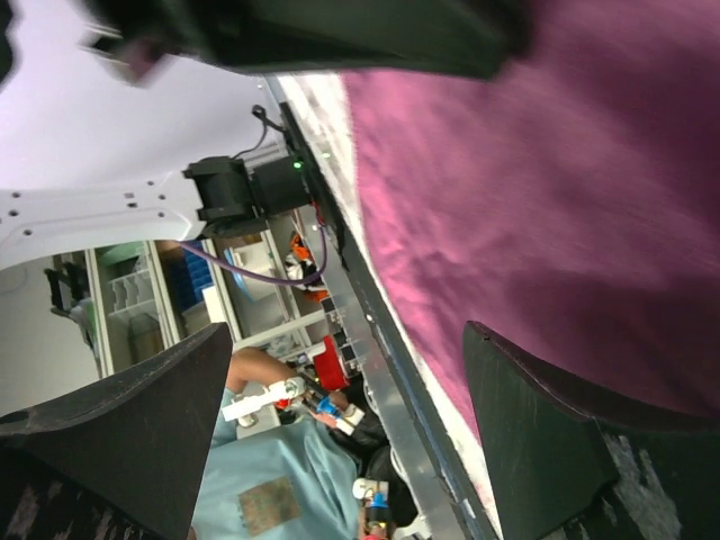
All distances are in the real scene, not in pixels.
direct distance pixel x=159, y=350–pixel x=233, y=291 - 0.49 metres
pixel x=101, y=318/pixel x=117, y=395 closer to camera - Pixel x=117, y=395
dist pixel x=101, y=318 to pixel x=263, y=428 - 1.49 metres
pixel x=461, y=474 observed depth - 0.36 metres
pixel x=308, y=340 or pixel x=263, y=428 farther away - Pixel x=308, y=340
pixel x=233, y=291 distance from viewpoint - 2.44 metres
